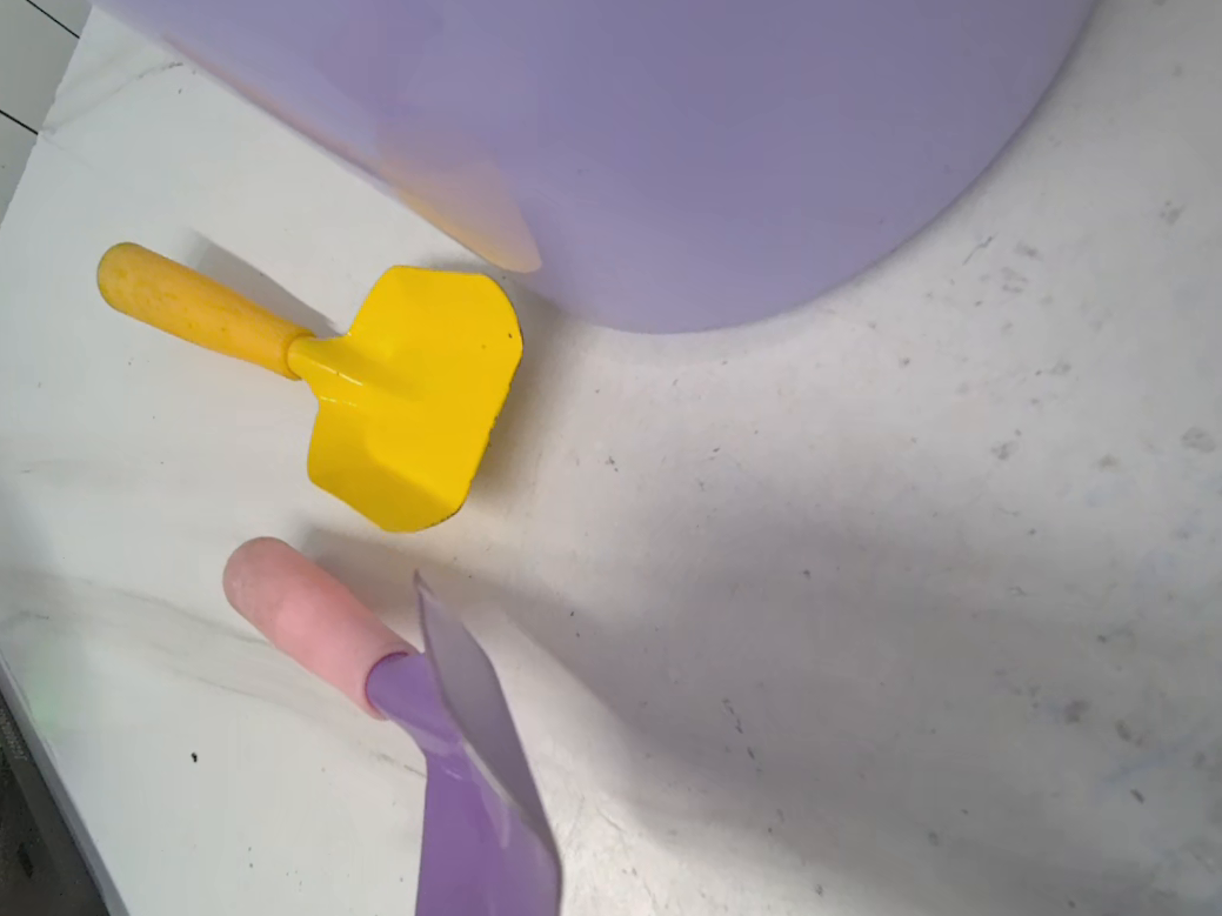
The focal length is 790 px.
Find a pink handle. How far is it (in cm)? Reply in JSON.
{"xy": [296, 606], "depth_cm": 22.7}
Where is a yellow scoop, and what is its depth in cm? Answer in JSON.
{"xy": [414, 375], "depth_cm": 24.1}
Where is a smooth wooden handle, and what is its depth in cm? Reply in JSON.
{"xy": [147, 287], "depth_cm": 28.7}
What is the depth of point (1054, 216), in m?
0.160
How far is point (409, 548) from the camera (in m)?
0.241
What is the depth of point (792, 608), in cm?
17.6
